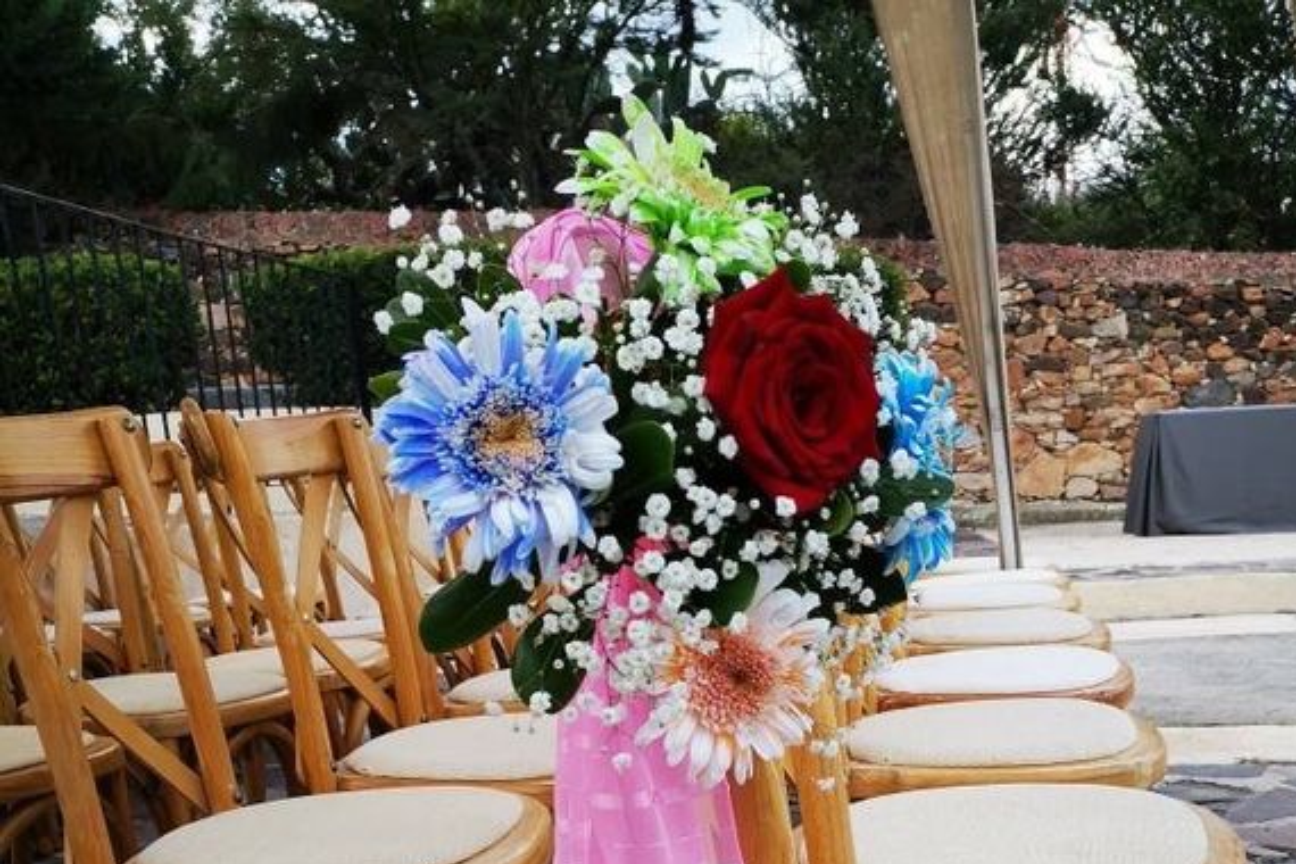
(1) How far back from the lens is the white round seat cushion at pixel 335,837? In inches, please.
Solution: 80.3
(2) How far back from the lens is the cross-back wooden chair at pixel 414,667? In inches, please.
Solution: 103.9
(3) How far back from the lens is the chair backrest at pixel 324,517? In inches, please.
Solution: 100.9
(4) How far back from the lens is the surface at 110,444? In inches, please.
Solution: 84.7
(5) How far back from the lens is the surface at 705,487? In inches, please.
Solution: 56.2
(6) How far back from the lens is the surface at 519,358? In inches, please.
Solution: 55.5
